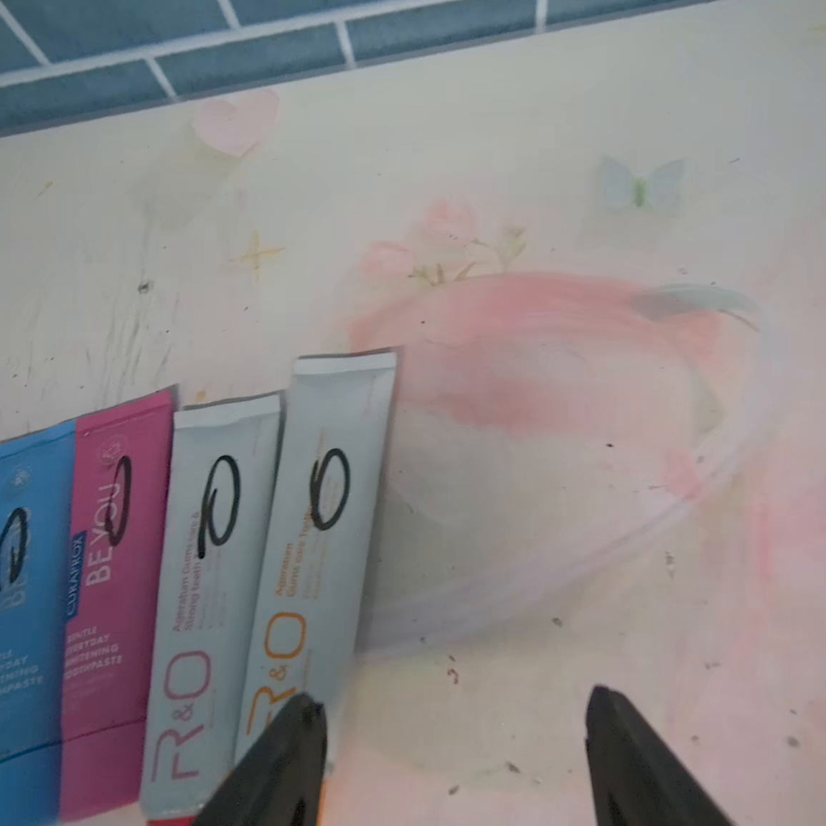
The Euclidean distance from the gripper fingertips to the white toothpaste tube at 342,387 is 14 cm.
